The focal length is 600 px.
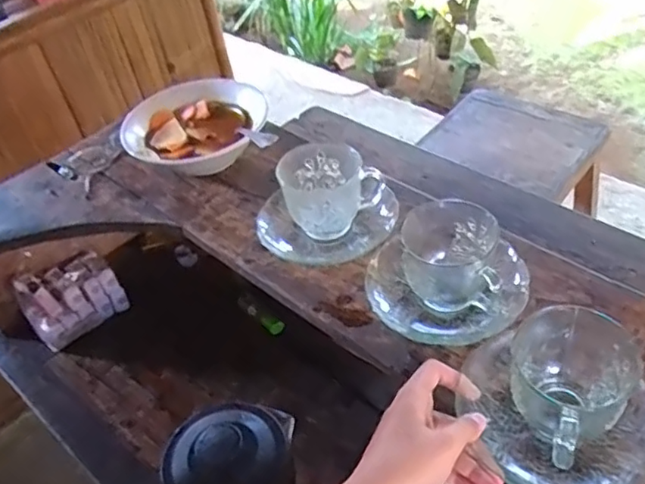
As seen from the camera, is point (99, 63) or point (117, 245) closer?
point (117, 245)

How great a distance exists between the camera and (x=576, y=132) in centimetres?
115.5

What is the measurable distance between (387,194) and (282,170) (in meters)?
0.110

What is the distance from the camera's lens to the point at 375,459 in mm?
382

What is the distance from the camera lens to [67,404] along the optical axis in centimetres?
66.4

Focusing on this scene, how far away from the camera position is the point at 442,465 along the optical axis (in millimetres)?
376

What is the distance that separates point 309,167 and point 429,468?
0.340 meters

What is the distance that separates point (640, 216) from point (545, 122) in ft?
3.433

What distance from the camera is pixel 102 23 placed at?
4.627 feet

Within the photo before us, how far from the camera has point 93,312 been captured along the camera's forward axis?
0.733 m

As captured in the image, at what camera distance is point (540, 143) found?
1139 millimetres

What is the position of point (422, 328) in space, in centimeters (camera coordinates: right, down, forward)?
(8.7, 7.5, 51.8)

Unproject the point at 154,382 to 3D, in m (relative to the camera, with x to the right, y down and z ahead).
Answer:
(-0.189, 0.159, 0.688)

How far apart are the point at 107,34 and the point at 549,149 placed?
102.9cm

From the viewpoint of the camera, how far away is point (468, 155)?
3.785ft

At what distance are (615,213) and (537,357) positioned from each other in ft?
6.019

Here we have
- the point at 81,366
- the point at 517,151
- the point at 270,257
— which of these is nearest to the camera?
the point at 270,257

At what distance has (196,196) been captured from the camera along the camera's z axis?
0.691 m

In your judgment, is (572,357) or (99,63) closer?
(572,357)

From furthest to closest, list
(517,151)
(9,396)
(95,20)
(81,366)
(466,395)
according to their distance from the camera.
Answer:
(9,396) → (95,20) → (517,151) → (81,366) → (466,395)

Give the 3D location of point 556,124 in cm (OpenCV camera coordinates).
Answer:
(46.7, -23.4, 117.8)

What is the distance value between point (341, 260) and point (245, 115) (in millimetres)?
245

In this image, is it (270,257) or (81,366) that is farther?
(81,366)
